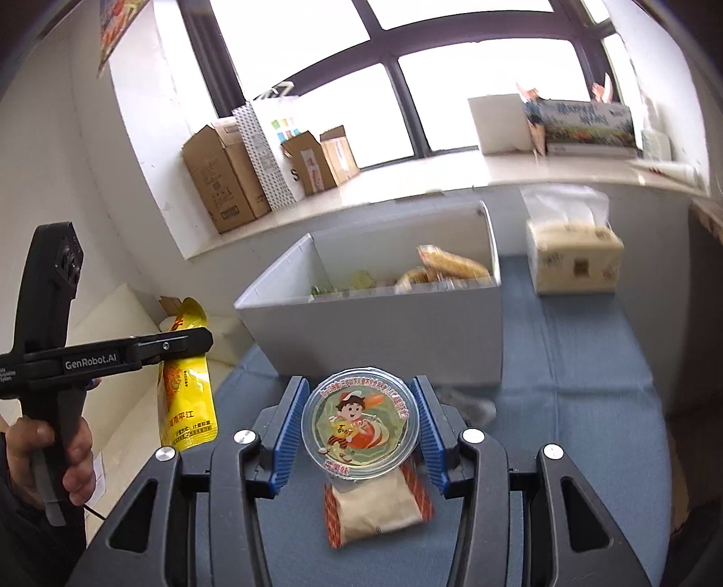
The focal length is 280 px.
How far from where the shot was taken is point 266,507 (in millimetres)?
211

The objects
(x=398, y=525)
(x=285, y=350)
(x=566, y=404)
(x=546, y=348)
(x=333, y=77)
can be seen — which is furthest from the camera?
(x=333, y=77)

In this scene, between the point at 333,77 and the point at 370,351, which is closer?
the point at 370,351

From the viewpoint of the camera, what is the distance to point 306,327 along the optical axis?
28.1 cm

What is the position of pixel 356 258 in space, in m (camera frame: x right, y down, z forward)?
(0.000, -0.089, 0.449)

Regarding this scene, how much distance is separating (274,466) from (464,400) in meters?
0.220

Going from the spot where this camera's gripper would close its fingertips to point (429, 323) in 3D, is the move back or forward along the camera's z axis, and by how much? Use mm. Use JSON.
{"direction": "forward", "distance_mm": 96}

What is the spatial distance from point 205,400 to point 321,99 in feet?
3.711

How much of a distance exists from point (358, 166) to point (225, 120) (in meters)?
0.541

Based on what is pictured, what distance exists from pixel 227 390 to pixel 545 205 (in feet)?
1.731

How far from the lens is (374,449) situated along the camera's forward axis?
3.80 inches

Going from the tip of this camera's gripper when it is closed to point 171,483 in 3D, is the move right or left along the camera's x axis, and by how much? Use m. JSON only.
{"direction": "left", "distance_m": 0.049}

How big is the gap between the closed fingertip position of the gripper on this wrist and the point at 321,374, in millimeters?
211

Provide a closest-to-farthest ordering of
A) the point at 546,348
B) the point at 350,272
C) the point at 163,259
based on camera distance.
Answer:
1. the point at 546,348
2. the point at 350,272
3. the point at 163,259

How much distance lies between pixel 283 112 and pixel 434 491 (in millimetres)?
1082

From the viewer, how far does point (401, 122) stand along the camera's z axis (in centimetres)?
82.2

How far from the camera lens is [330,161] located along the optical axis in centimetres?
78.2

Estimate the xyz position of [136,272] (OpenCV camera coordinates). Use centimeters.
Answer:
(-108.5, -19.9, 104.7)

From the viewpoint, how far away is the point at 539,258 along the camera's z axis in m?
0.291

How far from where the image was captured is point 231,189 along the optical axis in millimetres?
799

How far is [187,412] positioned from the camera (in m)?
0.141

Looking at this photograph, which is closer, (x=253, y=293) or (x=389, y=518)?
(x=389, y=518)

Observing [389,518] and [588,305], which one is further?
[588,305]

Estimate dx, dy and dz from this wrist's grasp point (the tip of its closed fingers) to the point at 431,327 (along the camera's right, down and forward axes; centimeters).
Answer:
(6.2, -2.4, 9.8)

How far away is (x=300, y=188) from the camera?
852 millimetres

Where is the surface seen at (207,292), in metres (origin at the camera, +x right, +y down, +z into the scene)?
(-0.534, -0.072, 0.899)

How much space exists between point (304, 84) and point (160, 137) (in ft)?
1.925
